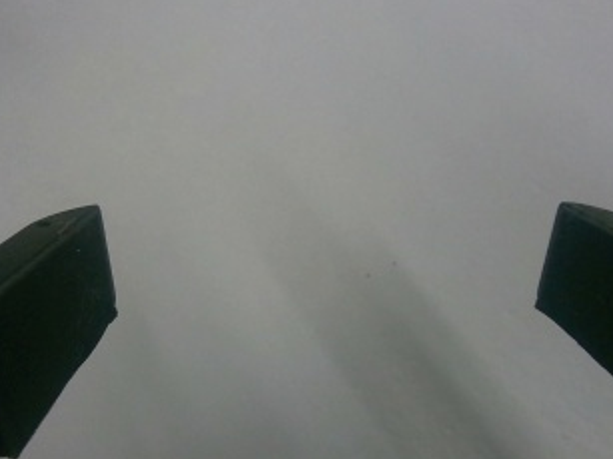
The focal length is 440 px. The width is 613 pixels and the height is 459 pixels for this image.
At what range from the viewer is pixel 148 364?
14.8 cm

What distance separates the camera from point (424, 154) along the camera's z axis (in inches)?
6.59

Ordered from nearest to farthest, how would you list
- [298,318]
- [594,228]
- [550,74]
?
[594,228], [298,318], [550,74]

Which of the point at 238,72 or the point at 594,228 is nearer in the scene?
the point at 594,228

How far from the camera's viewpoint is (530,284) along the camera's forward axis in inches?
5.85

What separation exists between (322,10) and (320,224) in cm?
10.2

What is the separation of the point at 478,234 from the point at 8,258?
0.140m

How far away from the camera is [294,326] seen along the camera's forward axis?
14.9 centimetres

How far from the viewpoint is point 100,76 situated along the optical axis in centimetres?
19.2

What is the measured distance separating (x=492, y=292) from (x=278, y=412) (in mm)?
82

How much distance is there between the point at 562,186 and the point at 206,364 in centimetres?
14.1

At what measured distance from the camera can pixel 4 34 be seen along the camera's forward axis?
0.205m

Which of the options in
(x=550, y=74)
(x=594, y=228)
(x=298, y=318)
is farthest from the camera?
(x=550, y=74)

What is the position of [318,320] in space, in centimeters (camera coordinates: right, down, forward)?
(0.4, 3.1, 14.9)

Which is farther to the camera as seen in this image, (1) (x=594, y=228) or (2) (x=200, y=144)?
(2) (x=200, y=144)

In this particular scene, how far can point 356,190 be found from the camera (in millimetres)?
164

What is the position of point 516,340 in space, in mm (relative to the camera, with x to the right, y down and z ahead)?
(68, 36, 143)

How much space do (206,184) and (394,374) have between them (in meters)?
0.098

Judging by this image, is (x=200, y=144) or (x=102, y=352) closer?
(x=102, y=352)

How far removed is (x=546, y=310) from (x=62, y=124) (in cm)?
19.2

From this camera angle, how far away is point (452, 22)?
0.615ft

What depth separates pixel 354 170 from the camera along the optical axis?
0.549 ft

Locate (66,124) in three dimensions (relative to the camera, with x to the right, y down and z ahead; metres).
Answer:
(-0.104, -0.045, 0.184)
